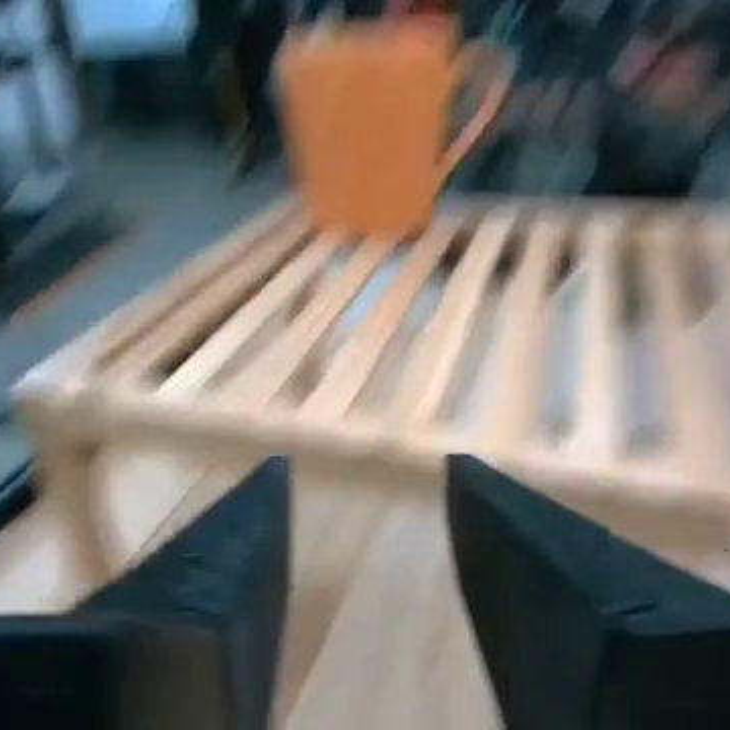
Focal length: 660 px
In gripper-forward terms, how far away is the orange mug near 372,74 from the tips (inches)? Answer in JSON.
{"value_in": 10.3}
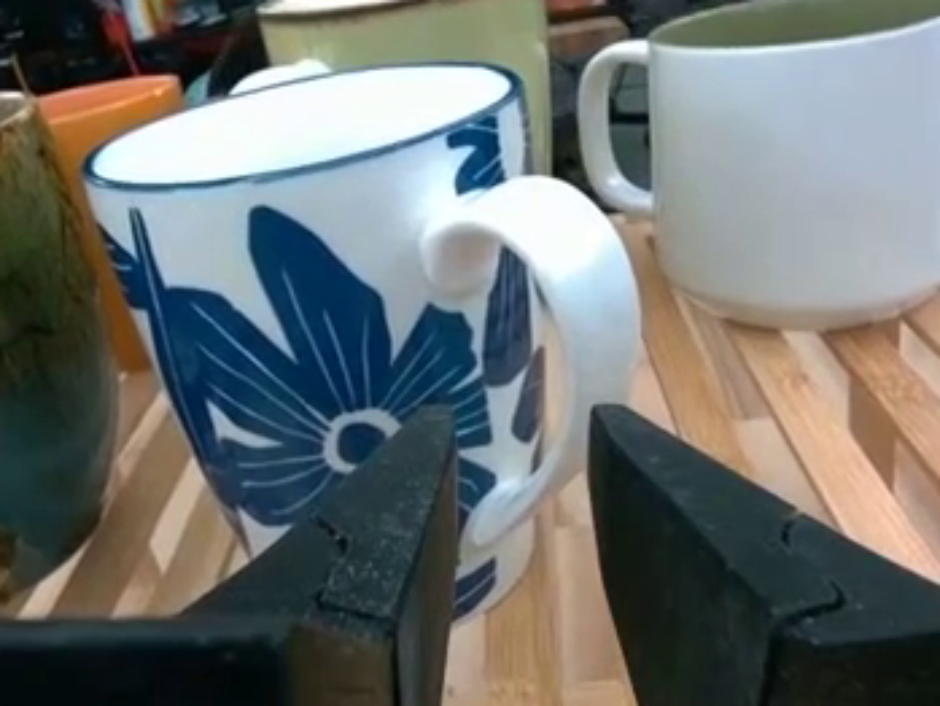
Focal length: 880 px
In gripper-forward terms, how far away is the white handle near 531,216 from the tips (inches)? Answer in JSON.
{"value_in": 1.2}
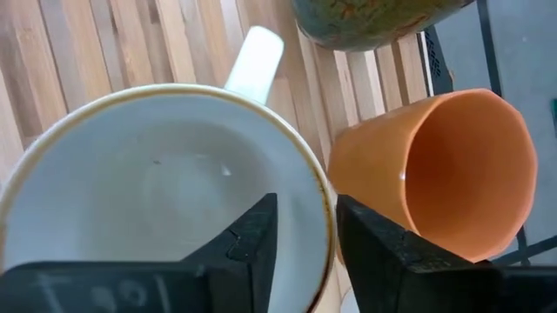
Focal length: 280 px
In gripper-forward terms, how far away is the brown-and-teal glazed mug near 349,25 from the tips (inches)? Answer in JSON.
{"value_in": 3.7}
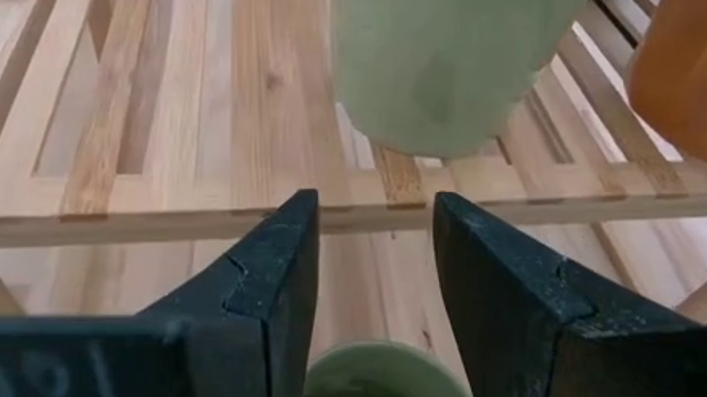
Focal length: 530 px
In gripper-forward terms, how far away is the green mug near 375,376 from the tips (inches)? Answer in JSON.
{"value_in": 3.7}
